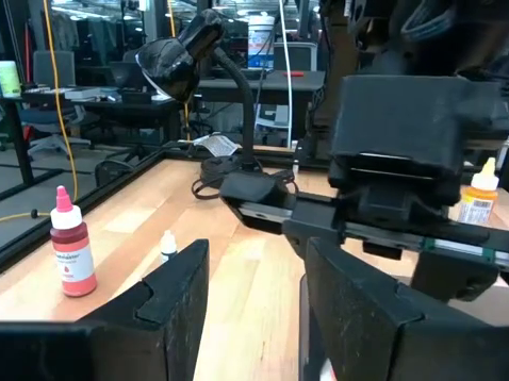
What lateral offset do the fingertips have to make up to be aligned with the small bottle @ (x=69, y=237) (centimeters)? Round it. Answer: Left 17 cm.
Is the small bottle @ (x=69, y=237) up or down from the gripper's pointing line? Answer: Down.
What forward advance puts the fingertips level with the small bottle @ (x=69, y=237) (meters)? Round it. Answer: 0.21 m.
